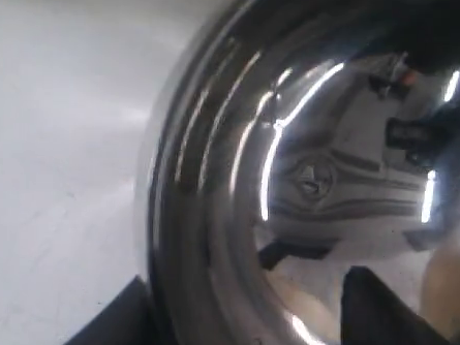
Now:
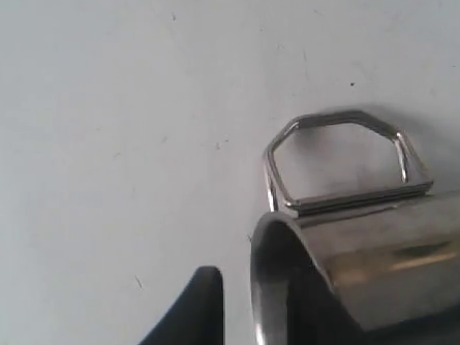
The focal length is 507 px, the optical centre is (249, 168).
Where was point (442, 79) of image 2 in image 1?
out of view
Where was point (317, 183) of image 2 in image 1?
out of view
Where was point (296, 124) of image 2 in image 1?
out of view
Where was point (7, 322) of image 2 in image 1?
out of view
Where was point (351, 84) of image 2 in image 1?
out of view
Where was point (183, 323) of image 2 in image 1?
on the gripper
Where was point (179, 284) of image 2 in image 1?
on the gripper
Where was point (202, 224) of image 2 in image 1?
out of view
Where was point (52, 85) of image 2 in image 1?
out of view
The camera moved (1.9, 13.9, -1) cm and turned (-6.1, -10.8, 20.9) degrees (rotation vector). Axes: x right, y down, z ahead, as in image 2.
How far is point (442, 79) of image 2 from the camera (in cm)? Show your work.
Match in image 1: out of view, so can't triangulate
Depth ≈ 20.0 cm
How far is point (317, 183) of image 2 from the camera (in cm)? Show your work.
Match in image 1: out of view, so can't triangulate
Depth ≈ 19.0 cm
